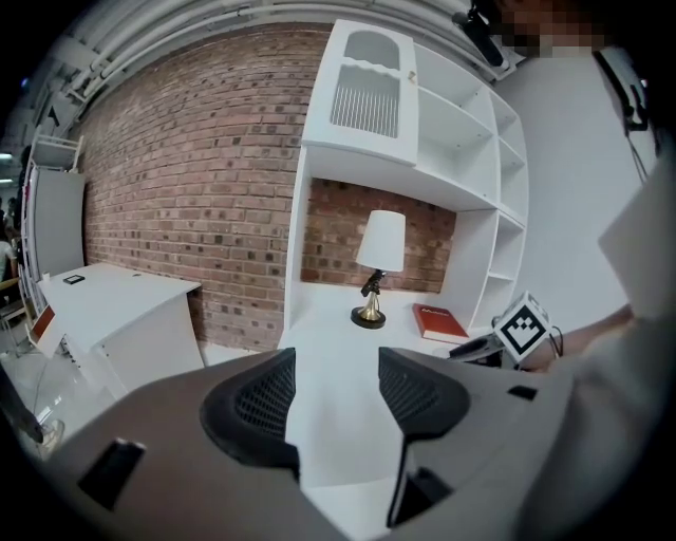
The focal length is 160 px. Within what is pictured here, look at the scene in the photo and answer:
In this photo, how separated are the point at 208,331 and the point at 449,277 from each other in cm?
132.2

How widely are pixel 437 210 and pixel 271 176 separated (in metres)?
0.814

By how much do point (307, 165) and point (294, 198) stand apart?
0.455 ft

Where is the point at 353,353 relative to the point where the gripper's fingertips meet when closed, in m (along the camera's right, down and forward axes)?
(0.036, 0.167, 0.281)

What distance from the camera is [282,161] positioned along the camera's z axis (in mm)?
597

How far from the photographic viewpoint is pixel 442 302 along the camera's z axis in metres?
0.709

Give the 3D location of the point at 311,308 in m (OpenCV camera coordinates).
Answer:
(-0.099, 0.149, 0.607)

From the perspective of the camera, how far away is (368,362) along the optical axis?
0.360 meters

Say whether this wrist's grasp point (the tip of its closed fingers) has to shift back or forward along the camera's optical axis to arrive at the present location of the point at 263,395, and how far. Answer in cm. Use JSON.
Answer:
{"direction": "back", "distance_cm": 5.1}

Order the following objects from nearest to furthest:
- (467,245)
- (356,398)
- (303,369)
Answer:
(356,398)
(303,369)
(467,245)

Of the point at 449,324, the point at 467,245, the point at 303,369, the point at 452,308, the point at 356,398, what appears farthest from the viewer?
the point at 452,308

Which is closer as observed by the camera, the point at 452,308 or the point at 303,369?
the point at 303,369

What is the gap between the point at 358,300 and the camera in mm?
685

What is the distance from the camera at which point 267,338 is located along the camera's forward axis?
78.2 cm

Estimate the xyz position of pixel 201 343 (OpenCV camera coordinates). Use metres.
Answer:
(-0.818, 0.450, 0.742)

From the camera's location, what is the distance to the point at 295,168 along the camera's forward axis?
2.007ft

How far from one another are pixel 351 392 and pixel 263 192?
0.761m

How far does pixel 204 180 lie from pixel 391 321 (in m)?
1.044

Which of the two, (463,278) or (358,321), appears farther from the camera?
(463,278)

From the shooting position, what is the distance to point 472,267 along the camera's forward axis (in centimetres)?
55.1

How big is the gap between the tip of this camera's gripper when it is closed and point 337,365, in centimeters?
29.0

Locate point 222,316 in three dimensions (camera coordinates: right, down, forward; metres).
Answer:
(-0.608, 0.250, 0.728)

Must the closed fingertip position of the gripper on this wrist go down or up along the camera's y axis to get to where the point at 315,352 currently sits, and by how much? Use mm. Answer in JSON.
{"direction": "down", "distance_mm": 156}

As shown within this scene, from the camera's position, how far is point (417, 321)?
0.577 m

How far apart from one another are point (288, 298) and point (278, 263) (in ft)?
1.083

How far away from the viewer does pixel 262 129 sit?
1.798 feet

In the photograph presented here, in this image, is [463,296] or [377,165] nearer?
[377,165]
